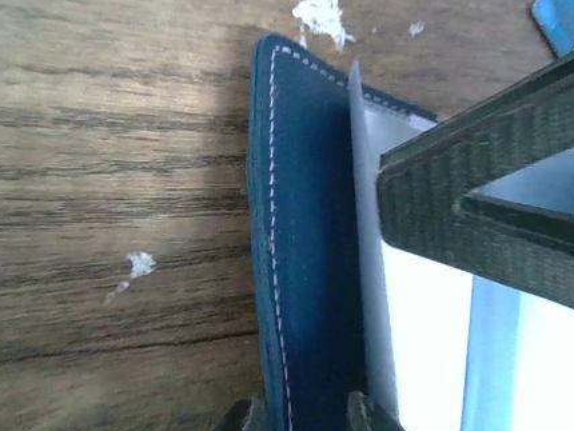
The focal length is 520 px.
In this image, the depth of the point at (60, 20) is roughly 105mm.
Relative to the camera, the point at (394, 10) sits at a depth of 147mm.
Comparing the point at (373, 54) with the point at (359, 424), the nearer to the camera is the point at (359, 424).
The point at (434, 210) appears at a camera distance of 95mm.
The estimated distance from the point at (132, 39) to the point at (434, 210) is 71mm.
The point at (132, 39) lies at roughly 112mm from the camera.
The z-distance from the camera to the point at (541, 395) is 130mm.
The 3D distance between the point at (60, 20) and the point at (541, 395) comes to 141mm.
